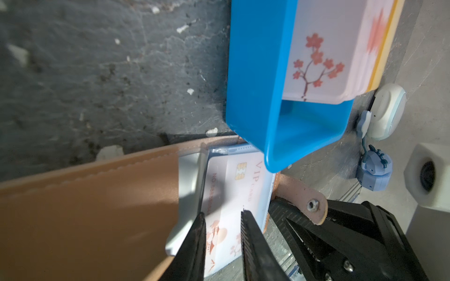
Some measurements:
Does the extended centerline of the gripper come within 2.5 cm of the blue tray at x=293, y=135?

No

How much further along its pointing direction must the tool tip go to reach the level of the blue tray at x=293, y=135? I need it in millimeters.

Approx. 24 mm

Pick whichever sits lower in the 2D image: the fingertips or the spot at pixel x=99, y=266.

The spot at pixel x=99, y=266

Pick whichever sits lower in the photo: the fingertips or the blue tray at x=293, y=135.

The fingertips

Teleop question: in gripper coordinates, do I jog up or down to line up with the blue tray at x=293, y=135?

Up

